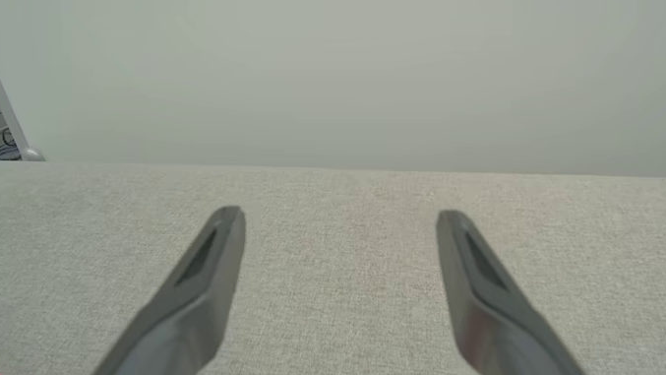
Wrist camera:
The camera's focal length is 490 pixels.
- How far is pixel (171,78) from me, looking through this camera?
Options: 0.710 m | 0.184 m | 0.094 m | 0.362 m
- 0.710 m
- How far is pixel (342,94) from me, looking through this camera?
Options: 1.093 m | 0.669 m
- 0.669 m
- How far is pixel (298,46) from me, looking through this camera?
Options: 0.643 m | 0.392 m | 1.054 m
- 0.643 m
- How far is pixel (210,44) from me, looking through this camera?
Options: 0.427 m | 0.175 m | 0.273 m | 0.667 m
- 0.667 m
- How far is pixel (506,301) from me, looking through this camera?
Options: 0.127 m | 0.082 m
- 0.082 m
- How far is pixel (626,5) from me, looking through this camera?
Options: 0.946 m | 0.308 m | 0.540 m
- 0.540 m
